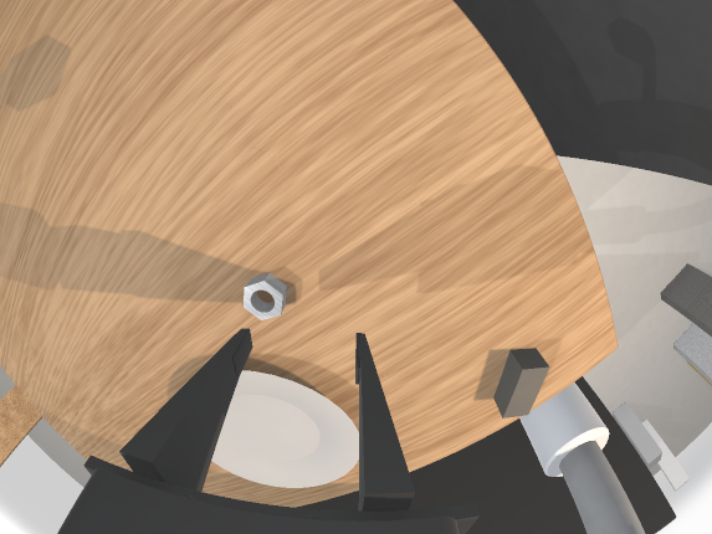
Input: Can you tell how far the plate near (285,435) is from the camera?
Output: About 25.9 cm.
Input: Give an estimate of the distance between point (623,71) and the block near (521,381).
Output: About 46.2 cm.
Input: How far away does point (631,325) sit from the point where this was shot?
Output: About 120.0 cm.
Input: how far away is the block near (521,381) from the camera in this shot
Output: About 20.8 cm.
